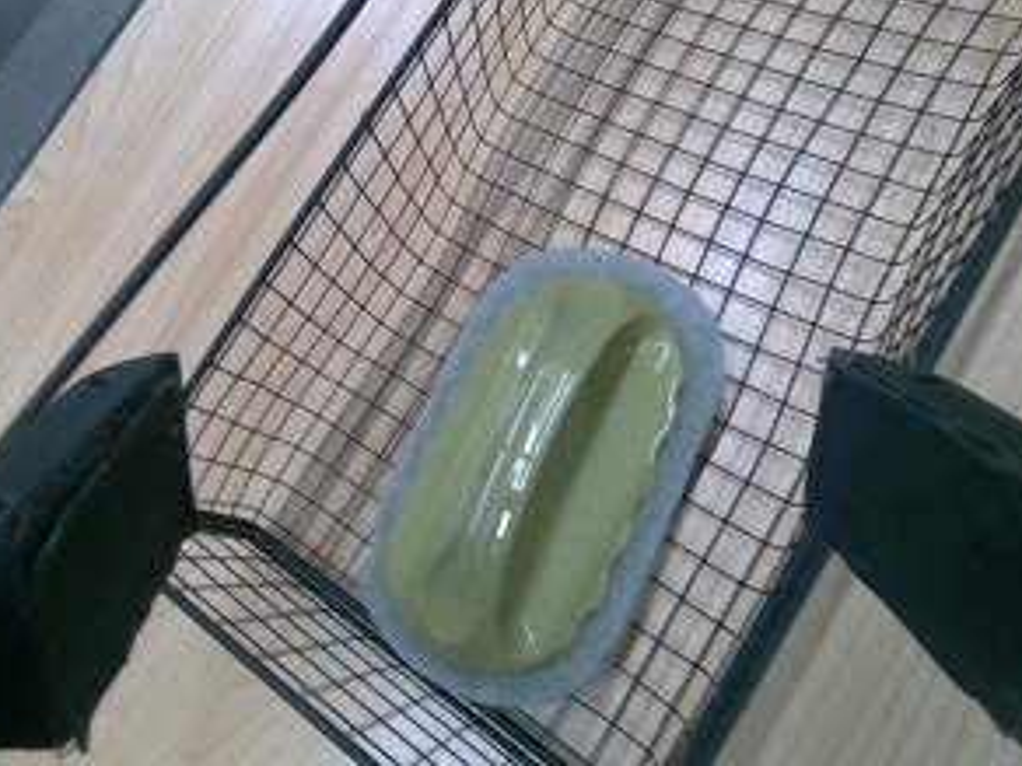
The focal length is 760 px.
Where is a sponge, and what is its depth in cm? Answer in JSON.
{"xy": [544, 473], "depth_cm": 19.9}
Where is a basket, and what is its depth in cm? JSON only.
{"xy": [757, 106], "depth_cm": 25.4}
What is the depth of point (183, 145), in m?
0.335
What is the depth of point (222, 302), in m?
0.303
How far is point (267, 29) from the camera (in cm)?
34.0
